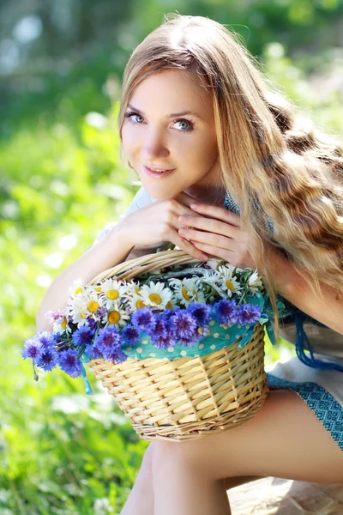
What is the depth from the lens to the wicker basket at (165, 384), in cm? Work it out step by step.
Edge pixels: (176, 250), (176, 440)
Physical size across the line of sight ≈ 26.2 cm
Size in the image = 440 - 250 = 190 px
Focal length ≈ 1950 px
Depth = focal length * physical size / size in the image = 1950 * 26.2 / 190 = 268.9 cm
